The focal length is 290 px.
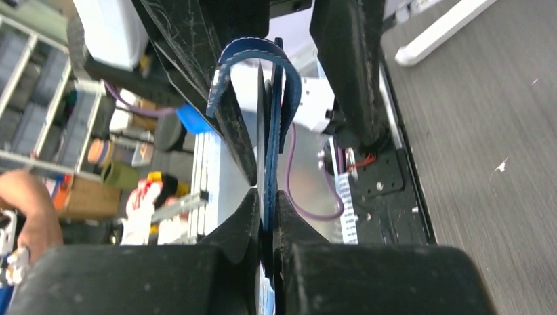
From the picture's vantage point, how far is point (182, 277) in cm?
3.2

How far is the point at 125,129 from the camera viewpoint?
2796 millimetres

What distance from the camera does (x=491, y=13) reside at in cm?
45.0

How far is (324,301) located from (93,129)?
3899 mm

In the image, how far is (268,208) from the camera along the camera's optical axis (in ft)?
0.345

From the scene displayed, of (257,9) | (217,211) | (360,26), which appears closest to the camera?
(360,26)

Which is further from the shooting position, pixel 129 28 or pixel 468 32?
pixel 468 32

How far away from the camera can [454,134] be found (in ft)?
1.407

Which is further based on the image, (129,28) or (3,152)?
(3,152)

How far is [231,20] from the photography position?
139mm

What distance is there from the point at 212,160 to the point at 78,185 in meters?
2.879

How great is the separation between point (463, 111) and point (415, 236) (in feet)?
0.642

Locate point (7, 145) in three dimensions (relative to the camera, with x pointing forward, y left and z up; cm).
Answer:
(290.5, 276.8, 12.5)

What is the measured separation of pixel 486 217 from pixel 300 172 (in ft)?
1.042

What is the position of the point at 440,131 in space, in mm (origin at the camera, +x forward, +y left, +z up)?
(443, -243, 39)

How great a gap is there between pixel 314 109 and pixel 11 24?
13.999 ft

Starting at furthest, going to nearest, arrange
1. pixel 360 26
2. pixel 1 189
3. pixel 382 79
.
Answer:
pixel 1 189
pixel 382 79
pixel 360 26

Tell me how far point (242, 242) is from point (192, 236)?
0.740m

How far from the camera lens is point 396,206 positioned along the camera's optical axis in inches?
17.61

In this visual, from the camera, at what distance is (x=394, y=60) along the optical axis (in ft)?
1.759

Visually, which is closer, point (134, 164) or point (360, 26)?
point (360, 26)

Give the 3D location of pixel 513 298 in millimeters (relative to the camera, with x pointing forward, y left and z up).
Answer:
(331, -264, -159)

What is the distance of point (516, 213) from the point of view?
354mm
